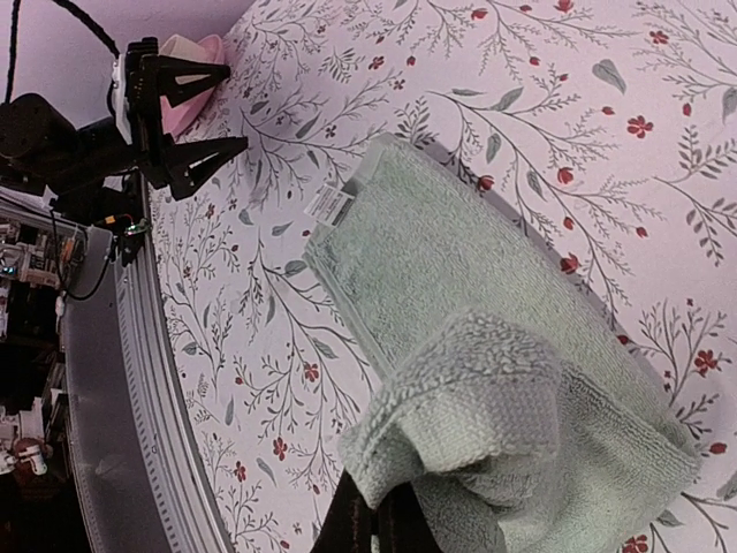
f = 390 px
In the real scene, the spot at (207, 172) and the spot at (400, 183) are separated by 19 centimeters, point to point.
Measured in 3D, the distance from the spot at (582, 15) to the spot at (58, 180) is 47 centimeters.
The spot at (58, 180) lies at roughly 28 centimeters from the camera.
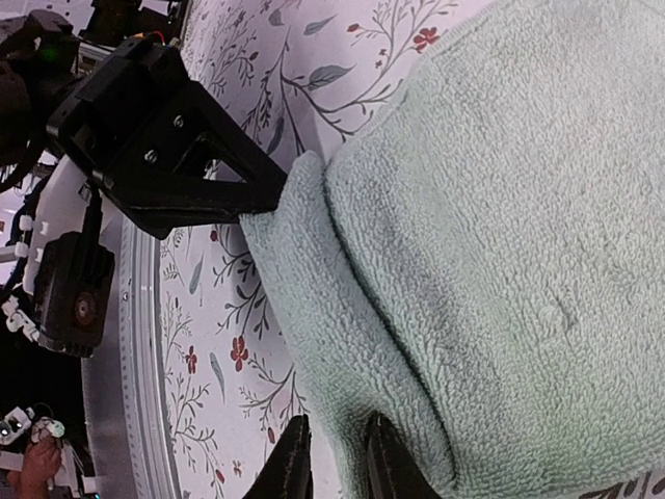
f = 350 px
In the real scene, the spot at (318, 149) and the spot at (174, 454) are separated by 25 centimeters, point to point.
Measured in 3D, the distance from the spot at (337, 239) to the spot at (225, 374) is 12 centimeters.
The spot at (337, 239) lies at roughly 13 centimeters from the camera.
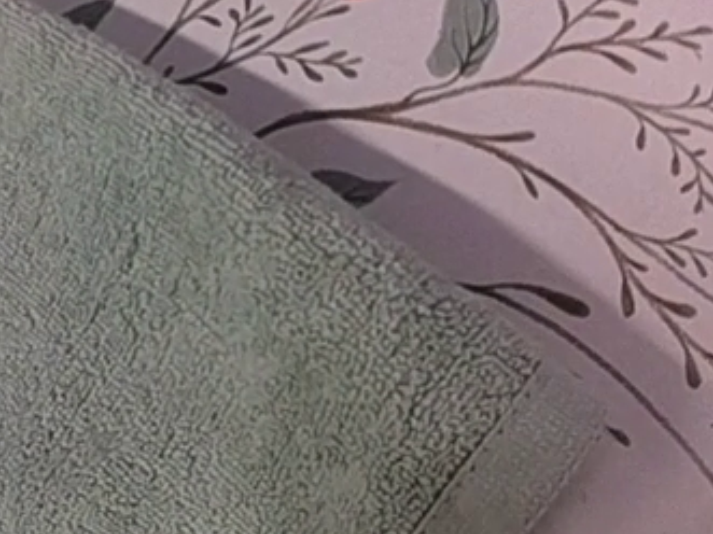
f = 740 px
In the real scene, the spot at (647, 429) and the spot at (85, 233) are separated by 12 centimeters, point to point.
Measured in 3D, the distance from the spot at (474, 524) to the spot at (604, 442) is 3 centimeters.
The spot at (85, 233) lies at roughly 15 centimeters from the camera.
